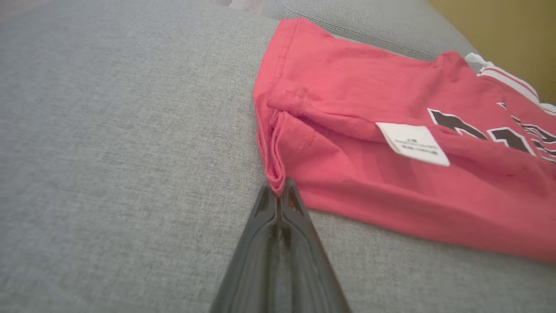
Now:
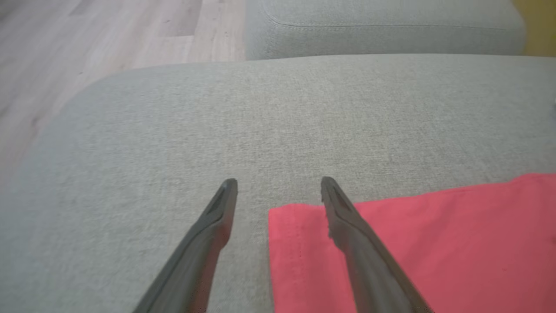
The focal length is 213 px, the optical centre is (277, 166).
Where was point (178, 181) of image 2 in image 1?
[166, 37]
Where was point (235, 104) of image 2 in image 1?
[235, 19]
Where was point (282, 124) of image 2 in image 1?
[270, 37]
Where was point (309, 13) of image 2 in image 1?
[317, 10]
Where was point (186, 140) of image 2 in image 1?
[184, 22]
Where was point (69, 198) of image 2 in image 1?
[62, 26]
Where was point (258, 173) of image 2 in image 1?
[238, 50]
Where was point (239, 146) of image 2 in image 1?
[229, 35]
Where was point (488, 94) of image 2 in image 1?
hidden
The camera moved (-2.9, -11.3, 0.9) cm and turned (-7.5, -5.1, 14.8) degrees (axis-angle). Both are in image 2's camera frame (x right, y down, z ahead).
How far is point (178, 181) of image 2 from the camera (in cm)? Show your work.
Match in image 1: (166, 37)
Lens distortion: small
Corrected for the turn = (166, 37) rotated by (7.5, 5.1, -14.8) degrees = (148, 36)
Shift in y = 36 - 181 = -145 px
Pixels from centre = 36 - 166 = -130 px
Depth = (focal length * move down - pixels from centre * move ahead) / shift = (213 * (-11.3) - (-130) * 0.9) / (-145) = (-2406.9 - (-117)) / (-145) = -2289.9 / (-145) = 15.8 cm
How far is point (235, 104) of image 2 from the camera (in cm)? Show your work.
Match in image 1: (235, 19)
Lens distortion: small
Corrected for the turn = (235, 19) rotated by (7.5, 5.1, -14.8) degrees = (208, -7)
Shift in y = -7 - 104 = -111 px
Pixels from centre = -7 - 166 = -173 px
Depth = (focal length * move down - pixels from centre * move ahead) / shift = (213 * (-11.3) - (-173) * 0.9) / (-111) = (-2406.9 - (-155.7)) / (-111) = -2251.2 / (-111) = 20.3 cm
